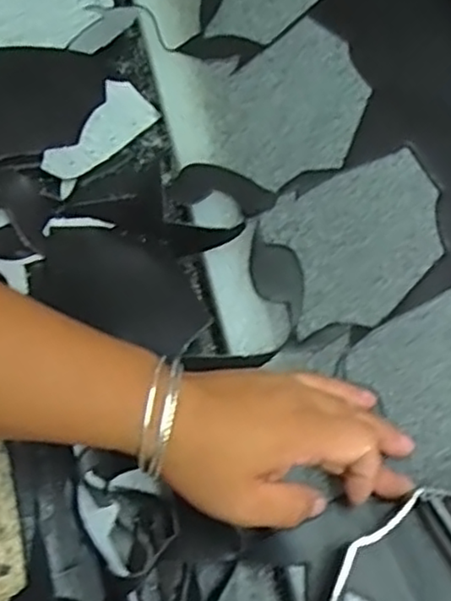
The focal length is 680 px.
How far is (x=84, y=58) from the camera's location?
0.530 meters

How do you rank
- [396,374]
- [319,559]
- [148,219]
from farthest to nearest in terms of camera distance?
[148,219]
[396,374]
[319,559]

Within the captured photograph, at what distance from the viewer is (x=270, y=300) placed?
439 mm

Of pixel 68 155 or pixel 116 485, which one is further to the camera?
pixel 68 155

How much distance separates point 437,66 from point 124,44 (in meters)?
0.249

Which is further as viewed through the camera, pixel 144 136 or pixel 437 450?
pixel 144 136

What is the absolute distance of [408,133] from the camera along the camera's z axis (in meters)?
0.477

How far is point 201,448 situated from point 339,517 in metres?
0.101

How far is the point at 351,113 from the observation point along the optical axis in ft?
1.606

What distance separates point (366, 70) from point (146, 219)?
0.663ft

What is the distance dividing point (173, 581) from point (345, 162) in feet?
0.966

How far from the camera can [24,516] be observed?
39.8cm

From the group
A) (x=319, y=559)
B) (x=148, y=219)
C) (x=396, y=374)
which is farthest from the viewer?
(x=148, y=219)

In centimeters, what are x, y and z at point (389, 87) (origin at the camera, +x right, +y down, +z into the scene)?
(12.2, -15.9, 49.4)

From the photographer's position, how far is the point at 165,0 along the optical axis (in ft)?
1.718

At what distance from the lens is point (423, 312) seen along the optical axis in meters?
0.436

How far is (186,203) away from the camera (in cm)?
46.7

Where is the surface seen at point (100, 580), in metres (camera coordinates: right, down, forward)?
(-0.072, 0.161, 0.402)

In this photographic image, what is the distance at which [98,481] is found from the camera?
419 mm

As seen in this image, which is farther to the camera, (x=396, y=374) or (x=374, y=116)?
(x=374, y=116)

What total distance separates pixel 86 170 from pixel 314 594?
12.71 inches

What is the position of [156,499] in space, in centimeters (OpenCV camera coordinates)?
(-4.2, 12.0, 41.8)

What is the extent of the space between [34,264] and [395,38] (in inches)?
12.44
